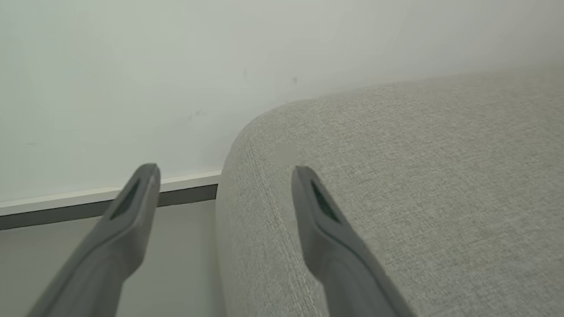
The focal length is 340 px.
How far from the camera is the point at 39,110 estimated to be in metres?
0.50

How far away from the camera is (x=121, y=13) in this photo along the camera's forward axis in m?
0.46

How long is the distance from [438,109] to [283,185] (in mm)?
151

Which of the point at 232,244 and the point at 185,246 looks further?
the point at 185,246

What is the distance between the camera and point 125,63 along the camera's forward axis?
501 mm

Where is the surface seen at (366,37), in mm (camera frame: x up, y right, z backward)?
(206, 141, -594)

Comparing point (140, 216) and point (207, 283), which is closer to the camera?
point (140, 216)

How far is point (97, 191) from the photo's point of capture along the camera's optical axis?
617 millimetres

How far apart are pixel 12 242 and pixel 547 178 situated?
0.79 metres

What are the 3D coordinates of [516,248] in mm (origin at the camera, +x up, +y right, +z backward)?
(-47, 121, -192)

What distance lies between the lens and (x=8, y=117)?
49.2 centimetres

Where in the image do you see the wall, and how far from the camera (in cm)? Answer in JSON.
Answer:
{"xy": [65, 16], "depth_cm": 43.8}

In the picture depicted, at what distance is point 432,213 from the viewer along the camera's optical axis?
21.6 cm

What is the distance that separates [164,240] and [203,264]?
0.10 m

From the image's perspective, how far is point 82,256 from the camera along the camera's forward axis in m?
0.07

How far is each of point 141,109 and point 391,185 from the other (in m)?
0.46

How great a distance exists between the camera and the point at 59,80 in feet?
1.59

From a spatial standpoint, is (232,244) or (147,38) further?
(147,38)
